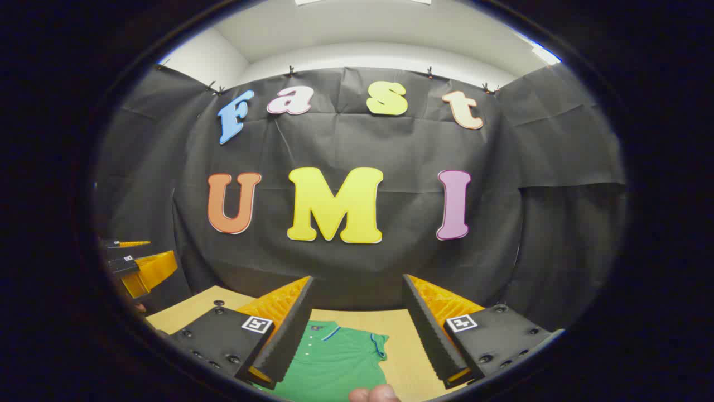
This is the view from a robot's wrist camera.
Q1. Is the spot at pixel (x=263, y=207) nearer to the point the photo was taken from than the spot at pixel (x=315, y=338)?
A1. no

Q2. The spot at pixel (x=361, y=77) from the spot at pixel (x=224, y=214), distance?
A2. They're about 1068 mm apart.

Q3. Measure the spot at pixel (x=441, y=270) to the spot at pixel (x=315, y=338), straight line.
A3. approx 571 mm

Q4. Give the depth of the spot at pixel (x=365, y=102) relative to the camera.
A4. Approximately 738 mm.

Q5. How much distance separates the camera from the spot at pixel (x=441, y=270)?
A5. 647 mm from the camera.

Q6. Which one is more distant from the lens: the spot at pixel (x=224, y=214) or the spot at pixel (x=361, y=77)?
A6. The spot at pixel (x=361, y=77) is the farther one.

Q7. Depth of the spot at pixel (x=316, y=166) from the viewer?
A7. The spot at pixel (x=316, y=166) sits about 683 mm away.

